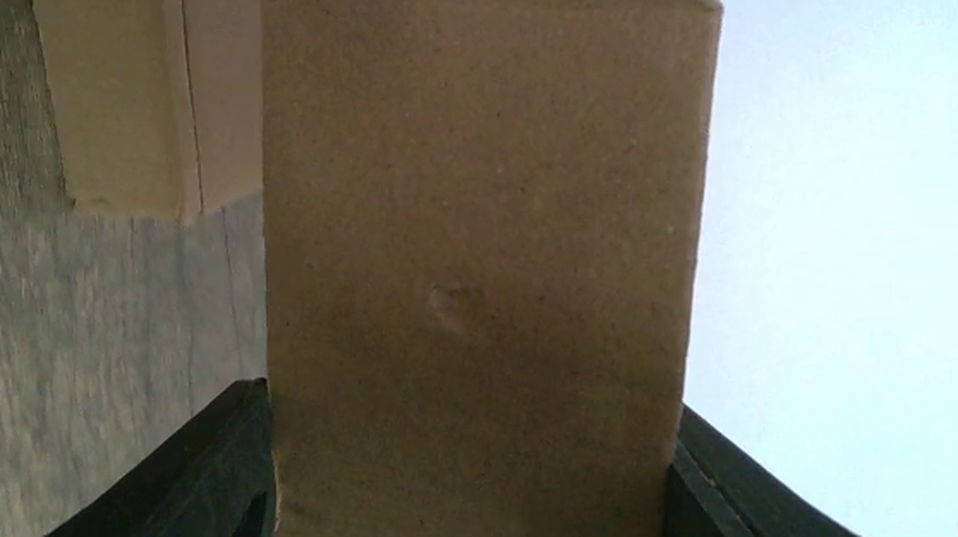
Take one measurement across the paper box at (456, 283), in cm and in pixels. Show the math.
Actual span ≈ 5.0 cm
Opposite edges: (268, 283), (691, 283)
Span in the image = 691 - 268 = 423 px
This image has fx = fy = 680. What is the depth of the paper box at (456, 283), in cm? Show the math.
Distance from the camera = focal length × actual span / span in the image = 680 × 5.0 / 423 = 8.0 cm
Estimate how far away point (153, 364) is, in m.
0.242
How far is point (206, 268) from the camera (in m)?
0.261
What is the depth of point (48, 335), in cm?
20.2
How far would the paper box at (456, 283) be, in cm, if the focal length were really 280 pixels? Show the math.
Distance from the camera = focal length × actual span / span in the image = 280 × 5.0 / 423 = 3.3 cm
